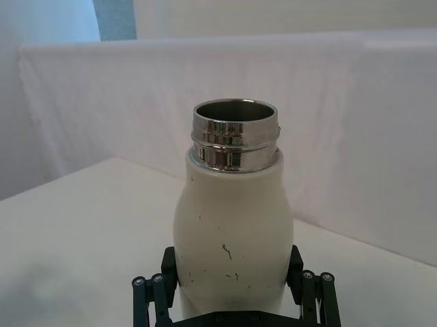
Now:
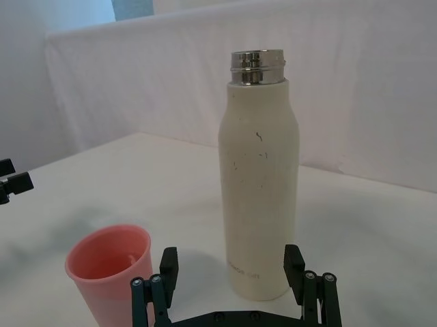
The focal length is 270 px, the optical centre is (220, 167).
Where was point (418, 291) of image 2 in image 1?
out of view
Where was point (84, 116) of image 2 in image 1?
[60, 134]
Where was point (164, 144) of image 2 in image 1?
[141, 174]
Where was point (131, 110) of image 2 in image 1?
[107, 135]
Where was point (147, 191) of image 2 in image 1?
[111, 240]
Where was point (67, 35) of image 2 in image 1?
[42, 51]
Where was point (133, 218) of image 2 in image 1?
[89, 281]
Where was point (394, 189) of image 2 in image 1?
[377, 254]
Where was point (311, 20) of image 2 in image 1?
[295, 67]
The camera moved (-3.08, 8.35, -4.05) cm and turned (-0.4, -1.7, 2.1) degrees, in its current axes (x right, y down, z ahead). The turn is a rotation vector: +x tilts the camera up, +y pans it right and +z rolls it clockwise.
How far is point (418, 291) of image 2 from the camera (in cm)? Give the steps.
In image 1: out of view, so can't triangulate
Depth: about 26.3 cm
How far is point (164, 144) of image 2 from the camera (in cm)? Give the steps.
In image 1: (141, 174)
Lens distortion: small
Without the rotation = (141, 174) rotated by (0.4, 1.7, -2.1) degrees = (150, 175)
Parallax in y = 175 - 144 = 31 px
Pixels from centre = 175 - 167 = 8 px
Depth = (focal length * move down - pixels from centre * move ahead) / parallax = (270 * 8.35 - 8 * (-4.05)) / 31 = (2254.5 - (-32.4)) / 31 = 2286.9 / 31 = 73.8 cm
